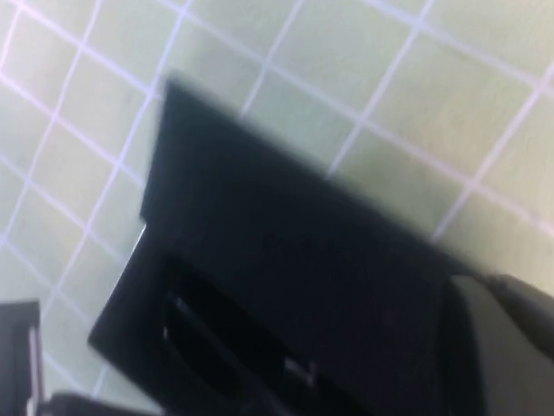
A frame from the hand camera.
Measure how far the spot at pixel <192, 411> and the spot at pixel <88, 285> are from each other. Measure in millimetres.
86mm
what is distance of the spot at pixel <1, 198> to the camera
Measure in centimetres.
29.6cm
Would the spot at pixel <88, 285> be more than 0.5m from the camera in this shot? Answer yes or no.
no
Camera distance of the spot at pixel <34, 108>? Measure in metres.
0.283m
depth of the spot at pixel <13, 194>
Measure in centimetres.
29.2cm
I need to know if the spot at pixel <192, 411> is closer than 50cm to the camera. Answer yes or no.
yes
